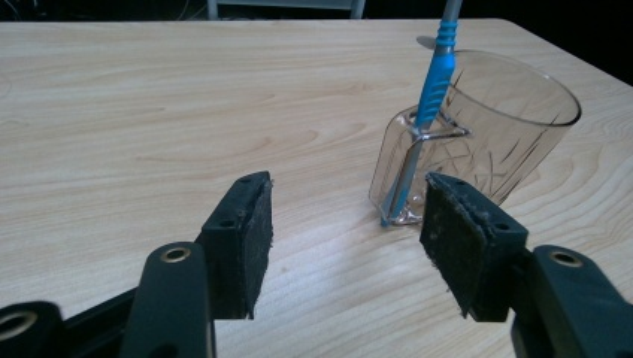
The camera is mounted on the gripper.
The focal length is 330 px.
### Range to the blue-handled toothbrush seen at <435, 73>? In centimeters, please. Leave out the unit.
15.0

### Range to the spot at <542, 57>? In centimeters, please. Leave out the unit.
50.2

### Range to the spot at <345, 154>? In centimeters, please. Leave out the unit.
26.9

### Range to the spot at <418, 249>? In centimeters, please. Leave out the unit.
21.3

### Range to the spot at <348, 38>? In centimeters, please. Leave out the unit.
43.7

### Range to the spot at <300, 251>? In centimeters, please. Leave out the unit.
19.9

